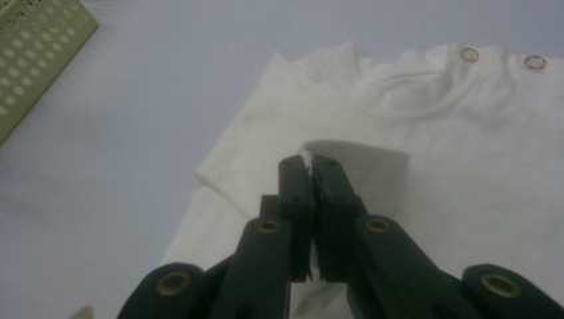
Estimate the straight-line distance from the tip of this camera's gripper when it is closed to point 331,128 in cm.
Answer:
11.2

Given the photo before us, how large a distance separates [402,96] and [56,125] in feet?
1.202

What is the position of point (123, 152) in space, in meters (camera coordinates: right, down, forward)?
(-0.152, -0.007, 0.276)

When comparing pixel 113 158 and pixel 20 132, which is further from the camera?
pixel 20 132

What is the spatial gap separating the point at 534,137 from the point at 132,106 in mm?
342

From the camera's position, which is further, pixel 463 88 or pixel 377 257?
pixel 463 88

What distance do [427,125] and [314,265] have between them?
0.504ft

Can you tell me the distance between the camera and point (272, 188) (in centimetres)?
20.7

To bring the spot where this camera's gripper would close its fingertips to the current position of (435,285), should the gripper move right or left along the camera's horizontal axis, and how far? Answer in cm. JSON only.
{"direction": "right", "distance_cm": 1.9}

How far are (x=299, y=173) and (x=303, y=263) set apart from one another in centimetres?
2.9

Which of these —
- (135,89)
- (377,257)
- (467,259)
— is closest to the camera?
(377,257)

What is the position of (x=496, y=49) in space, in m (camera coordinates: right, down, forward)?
(0.150, -0.077, 0.201)

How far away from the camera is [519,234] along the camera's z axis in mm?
153

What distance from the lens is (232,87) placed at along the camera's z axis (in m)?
0.279

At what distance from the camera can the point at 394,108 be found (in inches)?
8.16

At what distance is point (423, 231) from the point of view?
0.166 m

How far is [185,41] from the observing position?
339 millimetres

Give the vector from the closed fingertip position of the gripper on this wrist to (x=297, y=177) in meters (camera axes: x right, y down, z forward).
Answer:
(-0.004, -0.001, -0.021)

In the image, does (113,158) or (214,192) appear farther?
(113,158)

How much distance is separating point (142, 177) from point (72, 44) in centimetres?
27.7

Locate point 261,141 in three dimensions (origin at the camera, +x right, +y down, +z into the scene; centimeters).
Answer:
(-1.6, -1.4, 22.8)

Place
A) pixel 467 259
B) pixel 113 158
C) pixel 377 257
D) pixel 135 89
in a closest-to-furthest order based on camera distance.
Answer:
pixel 377 257
pixel 467 259
pixel 113 158
pixel 135 89

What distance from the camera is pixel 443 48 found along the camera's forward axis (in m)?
0.217

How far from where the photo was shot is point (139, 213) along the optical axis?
23.6 centimetres

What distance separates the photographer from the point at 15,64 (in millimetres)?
340

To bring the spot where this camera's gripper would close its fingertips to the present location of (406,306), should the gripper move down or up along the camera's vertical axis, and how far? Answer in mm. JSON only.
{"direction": "down", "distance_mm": 18}

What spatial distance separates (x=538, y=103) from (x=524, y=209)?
0.238 ft
